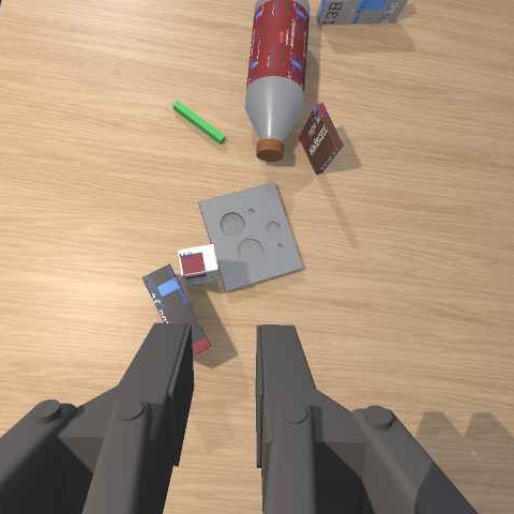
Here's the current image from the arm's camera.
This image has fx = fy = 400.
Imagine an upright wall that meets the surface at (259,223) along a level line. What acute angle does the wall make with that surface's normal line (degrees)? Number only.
0
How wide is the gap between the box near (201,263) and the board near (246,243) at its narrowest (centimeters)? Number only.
0.5
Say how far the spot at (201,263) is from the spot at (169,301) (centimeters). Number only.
4.9
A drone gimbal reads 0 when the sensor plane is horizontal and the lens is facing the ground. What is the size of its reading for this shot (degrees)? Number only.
13
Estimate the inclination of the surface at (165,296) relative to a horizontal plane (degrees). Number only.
0
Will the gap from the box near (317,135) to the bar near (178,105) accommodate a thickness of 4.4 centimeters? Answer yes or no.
Yes.
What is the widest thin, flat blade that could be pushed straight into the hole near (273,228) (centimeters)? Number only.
1.5
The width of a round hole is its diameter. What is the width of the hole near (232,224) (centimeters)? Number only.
2.8
